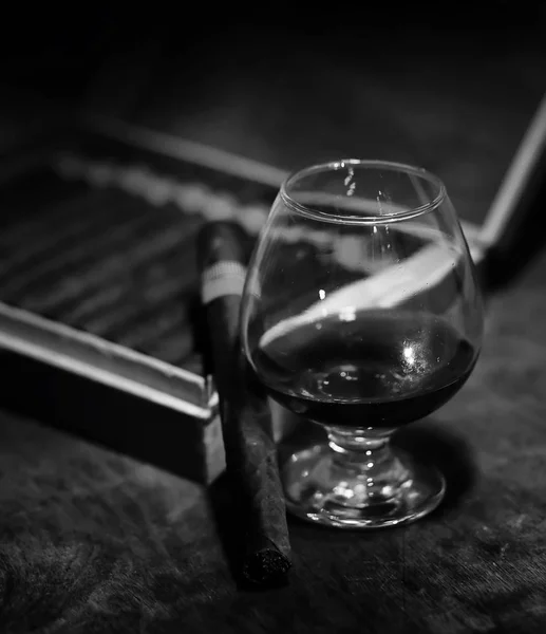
The camera is separated from the dark liquid in glass located at x=366, y=368 by 51.3cm.
The span of the rim of glass located at x=360, y=218 along its longest direction is 5.7cm.
The real-world width of the cigar located at x=242, y=408 is close to 1.7cm.
